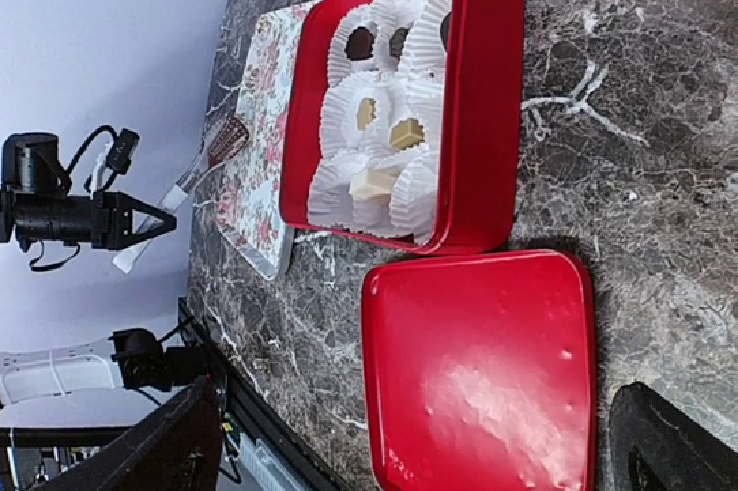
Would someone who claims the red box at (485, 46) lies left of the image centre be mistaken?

yes

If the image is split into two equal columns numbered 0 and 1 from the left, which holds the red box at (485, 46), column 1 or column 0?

column 1

